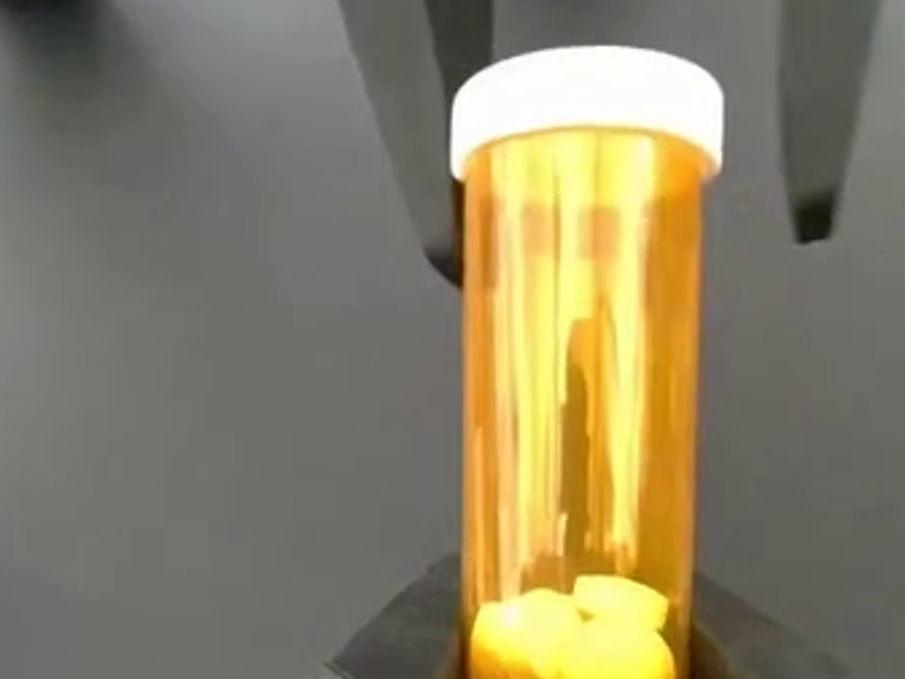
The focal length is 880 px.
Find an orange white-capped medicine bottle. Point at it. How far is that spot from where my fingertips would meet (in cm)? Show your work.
Where the fingertips would meet: at (554, 607), depth: about 11.0 cm
Orange white-capped medicine bottle: at (588, 122), depth: about 7.9 cm
Ahead = object depth - fingertip depth = 7.9 - 11.0 = -3.1 cm
Right of the fingertips: about 0.0 cm
Down from the fingertips: about -4.9 cm
Distance = sqrt(ahead^2 + right^2 + down^2) = sqrt((-3.1)^2 + 0.0^2 + (-4.9)^2) = 5.8 cm
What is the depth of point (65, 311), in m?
0.320
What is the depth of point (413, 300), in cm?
30.2
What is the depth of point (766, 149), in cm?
33.1
